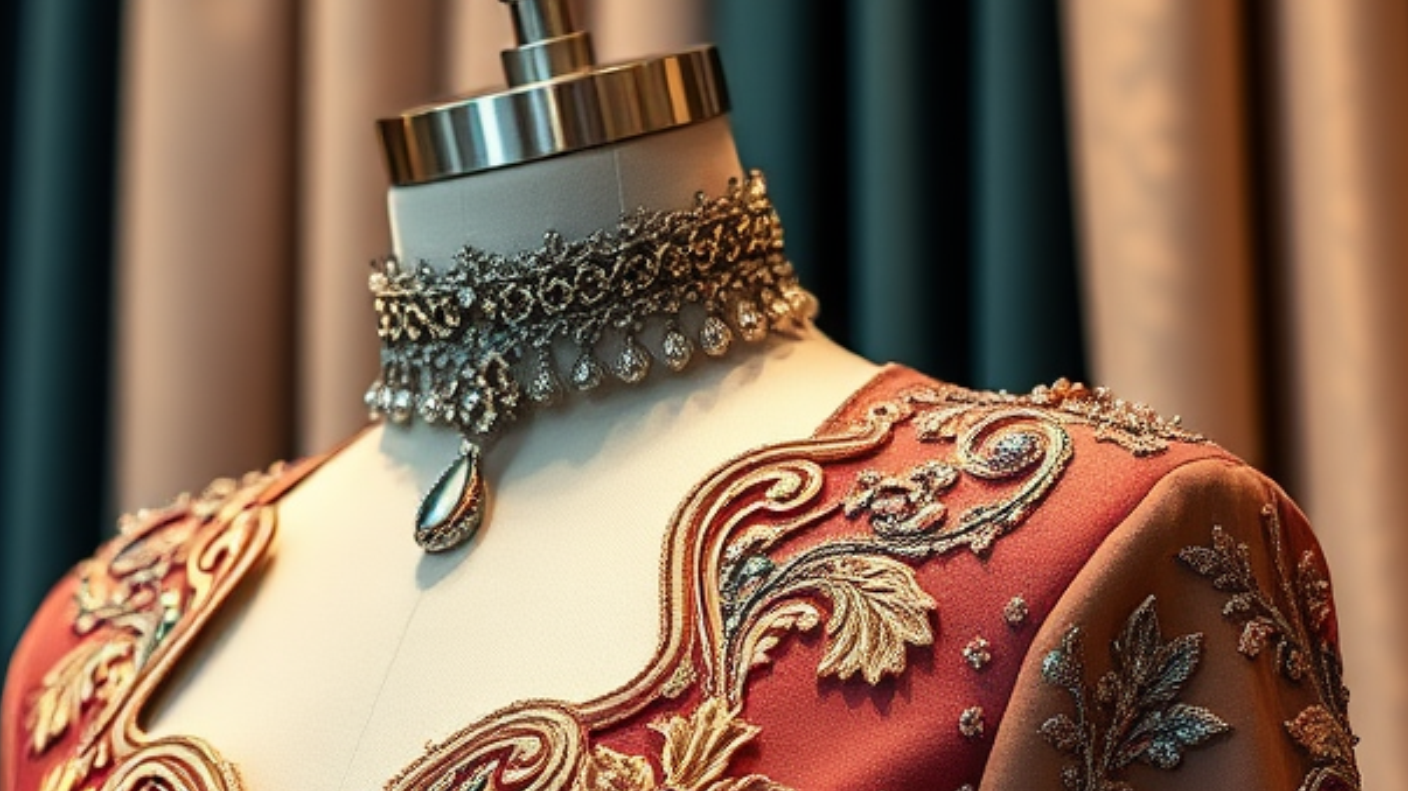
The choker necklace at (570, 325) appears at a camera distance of 4.0 feet.
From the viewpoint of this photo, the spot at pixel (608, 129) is 4.0 feet away.
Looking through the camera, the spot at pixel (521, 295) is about 4.0 feet away.
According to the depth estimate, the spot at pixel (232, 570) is 4.2 feet from the camera.
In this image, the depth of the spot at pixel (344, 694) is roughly 4.0 feet.
